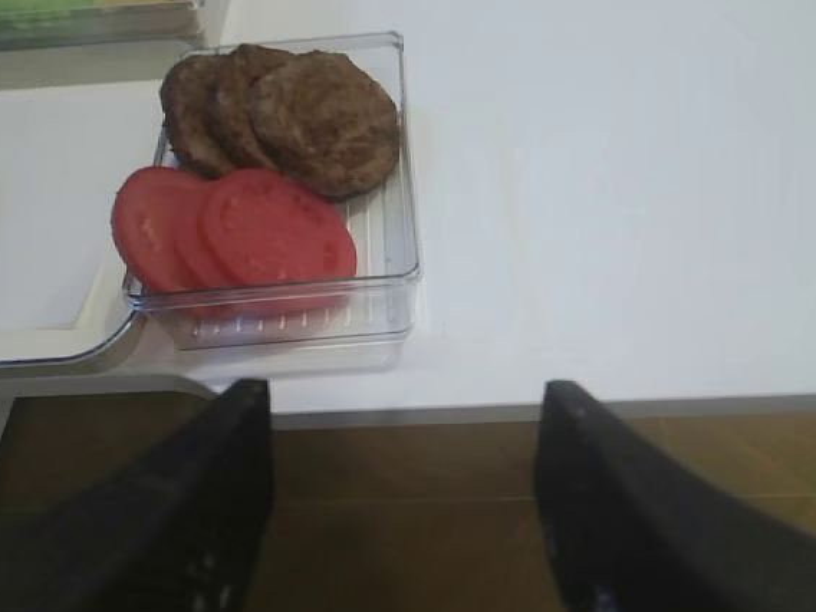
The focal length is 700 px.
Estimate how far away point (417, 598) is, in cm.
107.3
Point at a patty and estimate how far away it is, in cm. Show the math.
Location: (325, 121)
Edge pixels: (283, 65), (376, 186)
Apparent size = sqrt((376 - 283)**2 + (186 - 65)**2) = 153 px
True size ~ 8.2 cm
Depth = focal length * true size / apparent size = 700 * 8.2 / 153 = 37.5 cm
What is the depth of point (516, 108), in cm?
44.8
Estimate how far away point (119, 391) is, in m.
0.351
